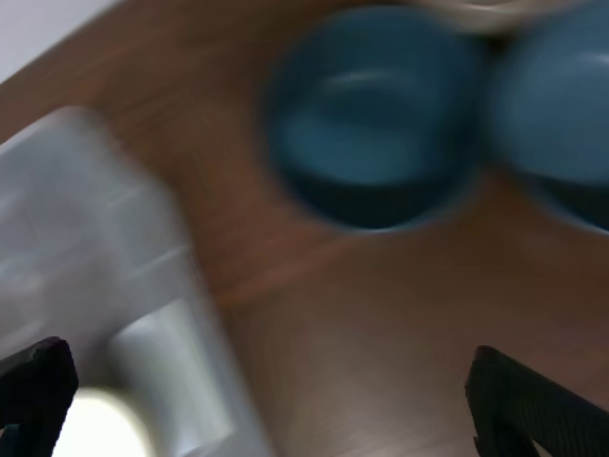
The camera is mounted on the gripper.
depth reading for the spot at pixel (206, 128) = 38.4 cm.
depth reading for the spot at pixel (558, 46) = 31.9 cm.
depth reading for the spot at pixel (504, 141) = 32.3 cm.
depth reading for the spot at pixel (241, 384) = 34.8 cm.
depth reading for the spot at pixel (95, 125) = 40.2 cm.
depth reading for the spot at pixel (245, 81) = 38.3 cm.
